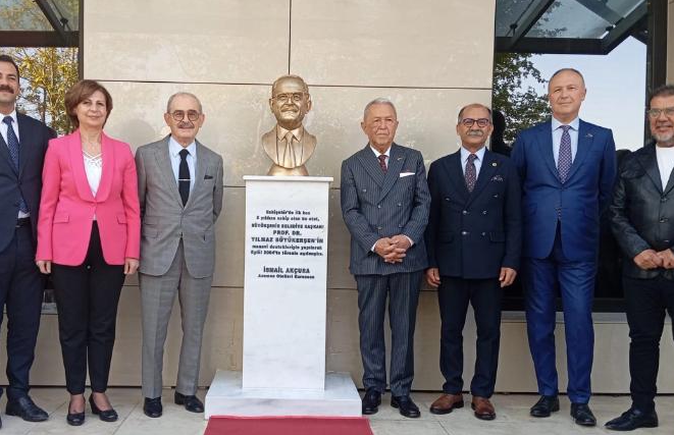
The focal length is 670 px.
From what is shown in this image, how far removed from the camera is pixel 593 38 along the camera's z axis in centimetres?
509

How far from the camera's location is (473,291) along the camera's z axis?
402 cm

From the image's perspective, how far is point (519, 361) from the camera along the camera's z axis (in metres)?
4.71

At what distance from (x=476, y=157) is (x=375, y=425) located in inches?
65.8

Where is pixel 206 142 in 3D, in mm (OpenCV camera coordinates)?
(-902, -521, 4618)

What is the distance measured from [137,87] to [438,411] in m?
2.91

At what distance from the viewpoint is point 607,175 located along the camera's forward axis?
400 cm

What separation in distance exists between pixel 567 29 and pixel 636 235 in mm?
2061

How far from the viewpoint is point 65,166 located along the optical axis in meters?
3.55

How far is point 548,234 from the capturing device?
3939 millimetres

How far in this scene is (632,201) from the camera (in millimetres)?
3740

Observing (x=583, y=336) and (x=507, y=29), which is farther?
(x=507, y=29)

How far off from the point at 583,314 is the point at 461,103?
1657 mm

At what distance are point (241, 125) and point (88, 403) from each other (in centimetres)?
204

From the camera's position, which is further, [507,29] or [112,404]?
[507,29]

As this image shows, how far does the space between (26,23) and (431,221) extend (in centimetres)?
322

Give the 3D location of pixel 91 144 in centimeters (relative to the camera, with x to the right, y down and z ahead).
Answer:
(-136, -40, 368)

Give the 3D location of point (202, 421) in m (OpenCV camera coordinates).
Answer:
(-0.75, 1.14, 3.73)

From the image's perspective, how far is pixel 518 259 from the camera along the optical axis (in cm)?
393

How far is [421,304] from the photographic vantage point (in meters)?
4.65
